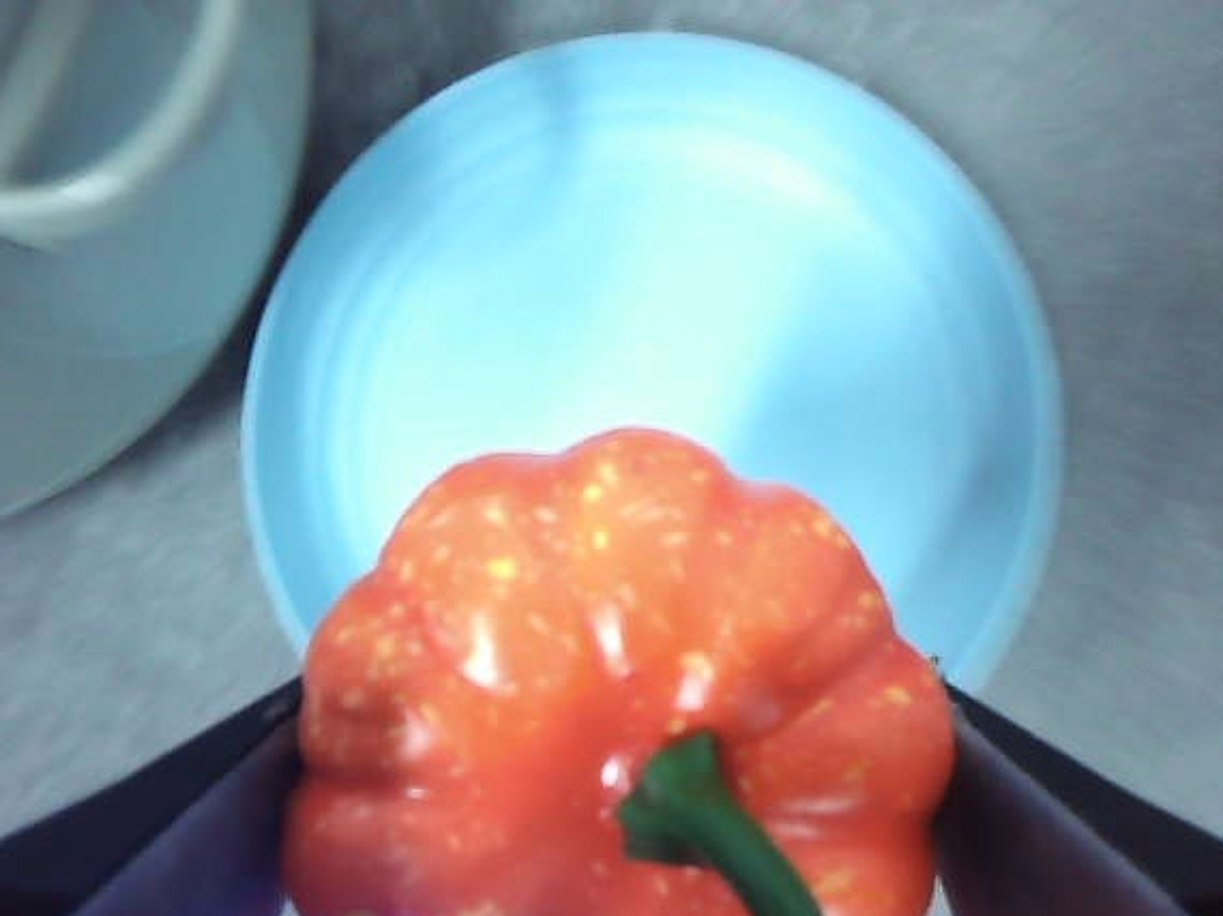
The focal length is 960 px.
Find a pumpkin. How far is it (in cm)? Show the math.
Position in the image: (612, 719)
Edges: (301, 729), (951, 729)
Apparent size = 951 - 301 = 650 px
True size ≈ 6.9 cm
Distance from the camera = focal length · true size / apparent size = 960 · 6.9 / 650 = 10.2 cm
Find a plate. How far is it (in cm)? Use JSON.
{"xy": [655, 282], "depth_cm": 26.7}
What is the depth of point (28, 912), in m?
0.070
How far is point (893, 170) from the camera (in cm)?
24.7
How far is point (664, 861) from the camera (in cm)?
8.9
